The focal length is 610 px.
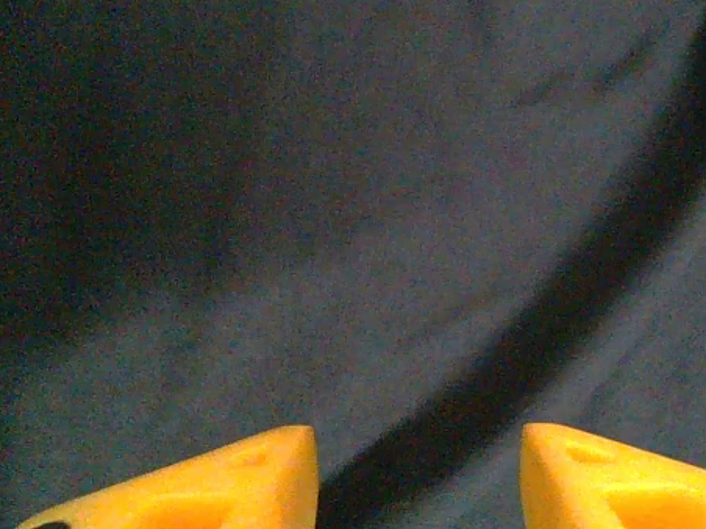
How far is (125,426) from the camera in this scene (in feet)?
0.490

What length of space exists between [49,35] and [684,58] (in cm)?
21.8

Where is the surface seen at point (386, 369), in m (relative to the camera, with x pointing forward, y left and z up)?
(0.175, -0.010, -0.029)

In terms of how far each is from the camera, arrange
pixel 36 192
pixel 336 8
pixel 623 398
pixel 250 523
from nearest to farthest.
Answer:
pixel 250 523 < pixel 36 192 < pixel 336 8 < pixel 623 398

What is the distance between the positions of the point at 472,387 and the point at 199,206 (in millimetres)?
96

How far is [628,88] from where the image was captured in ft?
0.697

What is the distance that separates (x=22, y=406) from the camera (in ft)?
0.465

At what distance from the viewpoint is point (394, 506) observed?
0.574ft

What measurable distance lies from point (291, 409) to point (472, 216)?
3.08 inches

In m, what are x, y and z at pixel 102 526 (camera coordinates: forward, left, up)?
(0.068, 0.026, -0.027)

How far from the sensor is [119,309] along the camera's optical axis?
149 millimetres

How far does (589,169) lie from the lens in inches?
8.05

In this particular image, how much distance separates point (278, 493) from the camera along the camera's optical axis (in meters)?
0.074

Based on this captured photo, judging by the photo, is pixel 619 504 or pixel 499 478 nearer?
pixel 619 504

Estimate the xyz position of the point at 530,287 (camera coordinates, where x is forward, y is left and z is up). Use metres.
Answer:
(0.194, -0.058, -0.008)

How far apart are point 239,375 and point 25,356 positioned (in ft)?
0.156

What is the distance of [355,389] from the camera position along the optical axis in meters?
0.171

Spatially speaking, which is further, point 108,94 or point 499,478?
point 499,478

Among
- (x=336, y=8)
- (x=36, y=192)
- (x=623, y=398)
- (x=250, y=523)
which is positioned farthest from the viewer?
(x=623, y=398)

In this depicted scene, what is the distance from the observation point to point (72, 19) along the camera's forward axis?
145 millimetres

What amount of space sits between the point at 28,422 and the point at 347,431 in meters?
0.076

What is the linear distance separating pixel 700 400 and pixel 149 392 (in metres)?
0.196

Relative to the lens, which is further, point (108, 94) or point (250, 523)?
point (108, 94)
